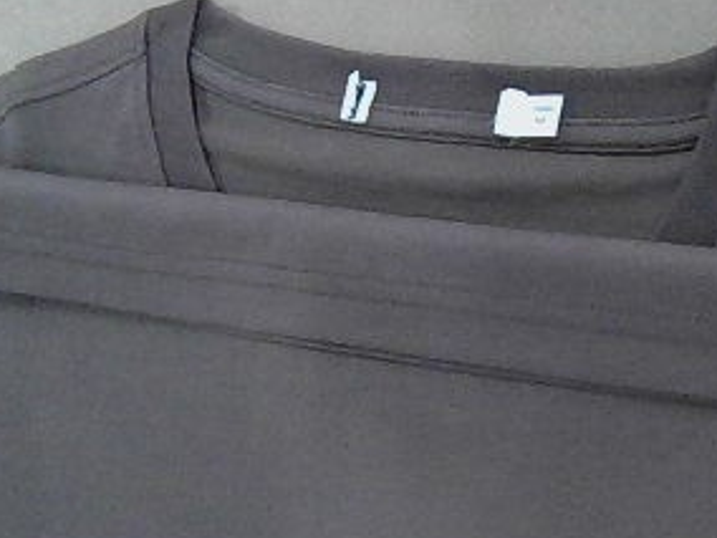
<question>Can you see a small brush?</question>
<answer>No</answer>
<question>Find a round ribbed collar. Give the pixel, then the depth in centimetres.</question>
<answer>(435, 89), 33.9cm</answer>
